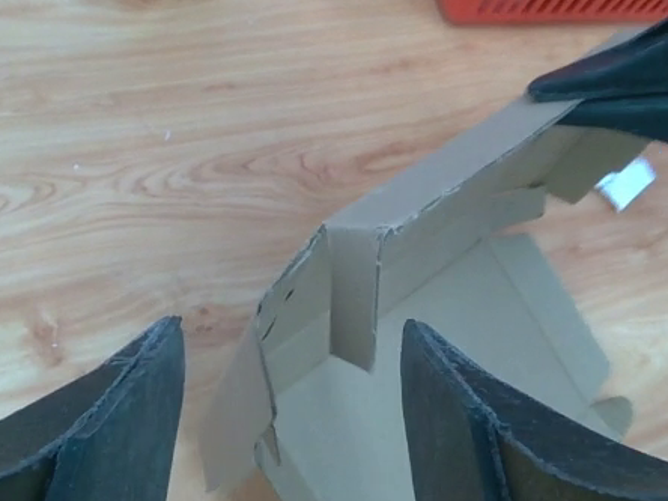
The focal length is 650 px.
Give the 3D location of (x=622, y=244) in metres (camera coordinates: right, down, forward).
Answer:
(0.215, -0.004, 0.499)

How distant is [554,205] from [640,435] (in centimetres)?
17.1

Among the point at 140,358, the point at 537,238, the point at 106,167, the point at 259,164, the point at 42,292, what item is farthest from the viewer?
the point at 537,238

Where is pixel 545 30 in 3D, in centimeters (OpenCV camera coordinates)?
(18.5, -19.3, 58.2)

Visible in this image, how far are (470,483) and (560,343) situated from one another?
35.2 centimetres

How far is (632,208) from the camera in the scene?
0.518 m

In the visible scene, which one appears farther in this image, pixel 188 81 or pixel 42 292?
pixel 188 81

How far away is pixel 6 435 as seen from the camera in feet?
0.258

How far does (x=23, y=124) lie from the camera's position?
0.413 m

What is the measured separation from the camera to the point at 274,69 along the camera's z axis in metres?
0.486

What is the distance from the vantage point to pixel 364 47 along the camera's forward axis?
51.9cm

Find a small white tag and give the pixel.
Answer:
[626,184]

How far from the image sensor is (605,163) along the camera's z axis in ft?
1.149

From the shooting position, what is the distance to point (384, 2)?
0.546 m

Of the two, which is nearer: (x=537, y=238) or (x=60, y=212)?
(x=60, y=212)

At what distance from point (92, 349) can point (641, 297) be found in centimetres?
38.1

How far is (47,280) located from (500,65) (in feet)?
1.286

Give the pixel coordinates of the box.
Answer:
(431, 265)

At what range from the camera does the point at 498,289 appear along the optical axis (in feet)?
1.366
